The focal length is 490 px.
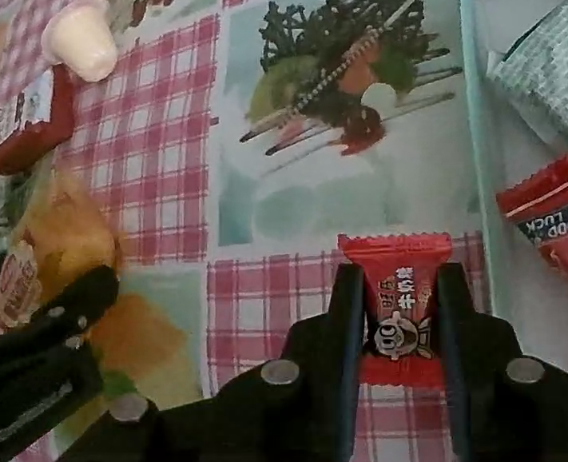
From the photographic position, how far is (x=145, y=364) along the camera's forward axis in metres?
0.217

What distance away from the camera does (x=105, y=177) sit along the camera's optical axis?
25.4 cm

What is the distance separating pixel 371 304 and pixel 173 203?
13.4cm

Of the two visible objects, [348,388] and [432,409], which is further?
[432,409]

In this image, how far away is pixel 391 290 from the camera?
116mm

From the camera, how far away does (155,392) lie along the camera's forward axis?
21.2 centimetres

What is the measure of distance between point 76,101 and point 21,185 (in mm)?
71

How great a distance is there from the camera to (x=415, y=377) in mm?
111

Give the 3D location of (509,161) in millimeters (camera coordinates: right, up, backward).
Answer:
(76, 23, -152)

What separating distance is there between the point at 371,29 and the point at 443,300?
134mm

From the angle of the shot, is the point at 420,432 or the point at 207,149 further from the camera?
the point at 207,149

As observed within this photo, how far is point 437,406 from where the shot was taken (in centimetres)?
15.3

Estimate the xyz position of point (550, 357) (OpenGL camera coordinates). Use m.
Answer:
(0.081, -0.043, -0.136)

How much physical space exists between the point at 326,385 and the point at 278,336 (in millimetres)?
107

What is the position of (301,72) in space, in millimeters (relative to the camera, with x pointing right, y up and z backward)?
(6, 68, -203)

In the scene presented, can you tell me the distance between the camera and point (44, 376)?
14.8 centimetres

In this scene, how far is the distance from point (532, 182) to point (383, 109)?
7.2 cm

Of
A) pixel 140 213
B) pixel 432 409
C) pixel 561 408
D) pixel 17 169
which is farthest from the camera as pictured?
pixel 17 169

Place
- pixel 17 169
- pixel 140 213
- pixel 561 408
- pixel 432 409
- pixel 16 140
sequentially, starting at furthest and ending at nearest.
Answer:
1. pixel 17 169
2. pixel 16 140
3. pixel 140 213
4. pixel 432 409
5. pixel 561 408

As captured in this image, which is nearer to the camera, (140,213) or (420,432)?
(420,432)

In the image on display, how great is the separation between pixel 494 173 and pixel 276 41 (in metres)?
0.121

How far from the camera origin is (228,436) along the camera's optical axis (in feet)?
0.230

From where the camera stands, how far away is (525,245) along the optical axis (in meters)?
0.145
